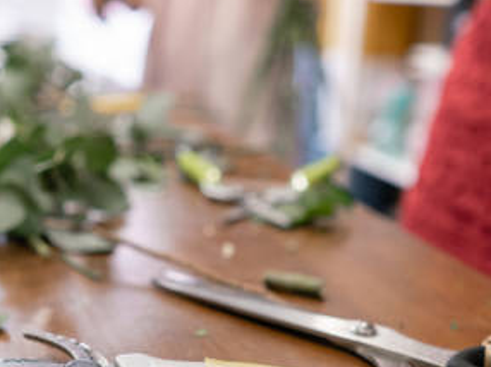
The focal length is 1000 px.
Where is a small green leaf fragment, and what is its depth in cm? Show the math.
Pixel: (79, 242)
Opposite edges: (45, 234), (112, 247)
Apparent size = sqrt((112 - 45)^2 + (247 - 234)^2) = 68 px
Physical size ≈ 4.5 cm
Distance = focal length * physical size / apparent size = 1000 * 4.5 / 68 = 66.2 cm
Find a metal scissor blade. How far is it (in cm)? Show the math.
Pixel: (311, 321)
Opposite edges: (153, 280), (445, 362)
Apparent size = sqrt((445 - 153)^2 + (362 - 280)^2) = 303 px
Physical size ≈ 15.4 cm
Distance = focal length * physical size / apparent size = 1000 * 15.4 / 303 = 50.8 cm
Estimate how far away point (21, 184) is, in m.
0.650
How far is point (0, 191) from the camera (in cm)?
65.6
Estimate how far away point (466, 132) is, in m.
0.763
